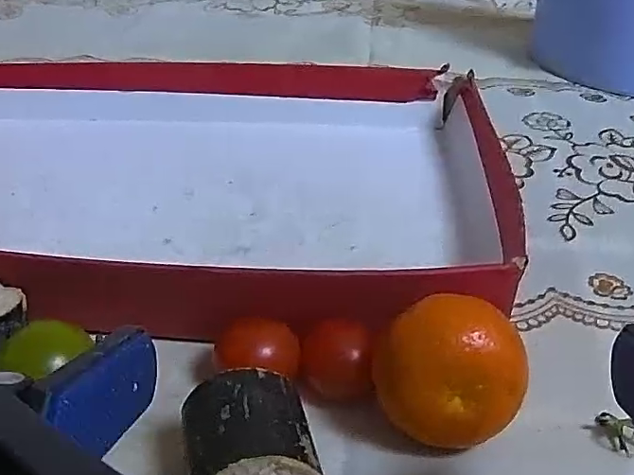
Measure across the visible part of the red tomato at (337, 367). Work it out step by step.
Physical span ≈ 2.5 cm
Endpoints: (337, 319), (337, 401)
Span in the image = 401 - 319 = 82 px
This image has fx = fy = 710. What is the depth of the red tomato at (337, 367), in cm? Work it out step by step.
Depth = focal length × physical span / span in the image = 710 × 2.5 / 82 = 21.6 cm
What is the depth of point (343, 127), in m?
0.39
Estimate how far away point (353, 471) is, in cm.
18.4
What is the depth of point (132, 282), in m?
0.21
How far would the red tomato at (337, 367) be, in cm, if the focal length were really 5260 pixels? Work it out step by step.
Depth = focal length × physical span / span in the image = 5260 × 2.5 / 82 = 160.4 cm
